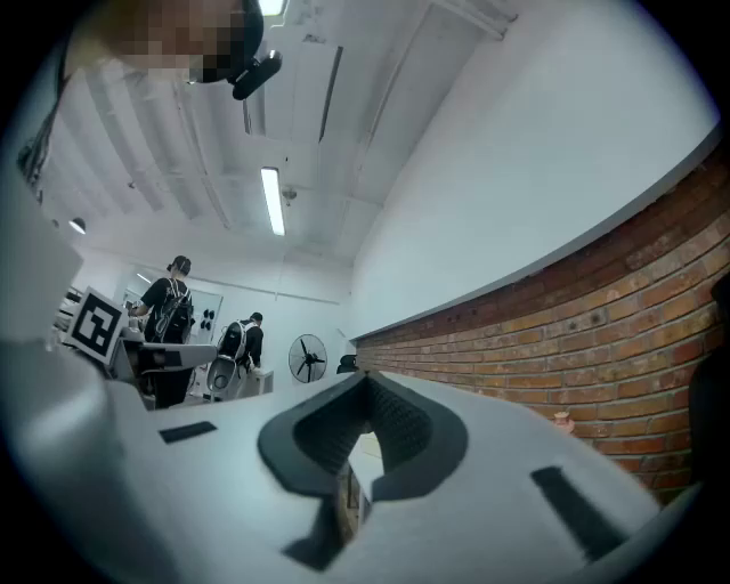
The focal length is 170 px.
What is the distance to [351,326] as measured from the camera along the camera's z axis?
288.4cm

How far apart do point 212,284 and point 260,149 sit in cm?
257.0

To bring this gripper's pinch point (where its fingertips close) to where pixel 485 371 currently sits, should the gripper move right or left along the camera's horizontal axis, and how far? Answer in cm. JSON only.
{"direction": "right", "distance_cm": 56.7}

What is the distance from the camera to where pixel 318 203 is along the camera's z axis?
2.454m

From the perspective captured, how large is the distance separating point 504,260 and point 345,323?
2986mm

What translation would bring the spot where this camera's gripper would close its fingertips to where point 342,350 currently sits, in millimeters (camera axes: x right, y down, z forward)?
(-434, 1134, 2934)

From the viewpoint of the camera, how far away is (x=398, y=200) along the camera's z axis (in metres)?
1.730

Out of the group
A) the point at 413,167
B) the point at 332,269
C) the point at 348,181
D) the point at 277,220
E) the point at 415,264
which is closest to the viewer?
the point at 415,264

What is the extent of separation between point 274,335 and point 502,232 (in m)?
3.291

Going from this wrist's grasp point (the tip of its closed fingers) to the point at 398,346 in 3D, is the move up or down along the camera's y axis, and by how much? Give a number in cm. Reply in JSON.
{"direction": "down", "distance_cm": 50.8}

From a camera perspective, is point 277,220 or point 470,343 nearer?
point 470,343

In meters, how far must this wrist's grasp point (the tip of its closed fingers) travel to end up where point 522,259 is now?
0.684

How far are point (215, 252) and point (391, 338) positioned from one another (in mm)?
3816

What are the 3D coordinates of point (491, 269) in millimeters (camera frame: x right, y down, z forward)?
(508, -69, 609)

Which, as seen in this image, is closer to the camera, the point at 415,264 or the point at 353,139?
the point at 415,264

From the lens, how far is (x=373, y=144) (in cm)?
150.6

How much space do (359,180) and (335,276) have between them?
6.708 ft

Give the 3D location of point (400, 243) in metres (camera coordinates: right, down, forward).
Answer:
(0.316, -0.398, 1.531)

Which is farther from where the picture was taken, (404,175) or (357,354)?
(357,354)

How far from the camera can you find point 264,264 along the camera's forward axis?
3.152m

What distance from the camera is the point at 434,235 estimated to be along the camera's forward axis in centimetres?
104.4

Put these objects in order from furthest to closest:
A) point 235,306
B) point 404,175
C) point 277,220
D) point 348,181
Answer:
1. point 235,306
2. point 277,220
3. point 348,181
4. point 404,175

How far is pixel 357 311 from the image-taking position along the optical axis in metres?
2.686

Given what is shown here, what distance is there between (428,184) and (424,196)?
0.351ft

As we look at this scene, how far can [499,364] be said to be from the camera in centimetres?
60.6

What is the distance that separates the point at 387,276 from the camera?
5.690 feet

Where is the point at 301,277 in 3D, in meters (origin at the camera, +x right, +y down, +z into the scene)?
(-1.303, -0.181, 3.309)
